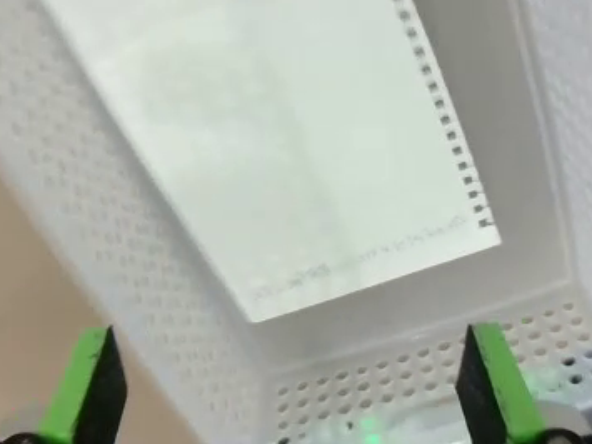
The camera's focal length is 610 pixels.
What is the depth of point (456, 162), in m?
0.278
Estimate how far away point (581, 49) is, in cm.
20.0
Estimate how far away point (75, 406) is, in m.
0.103
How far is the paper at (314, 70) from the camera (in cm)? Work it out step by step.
True size ≈ 13.7 cm
Edges: (149, 171), (413, 11)
Size in the image = √((413 − 149)² + (171 − 11)²) = 309 px
Distance from the camera = focal length × true size ÷ size in the image = 610 × 13.7 ÷ 309 = 27.0 cm
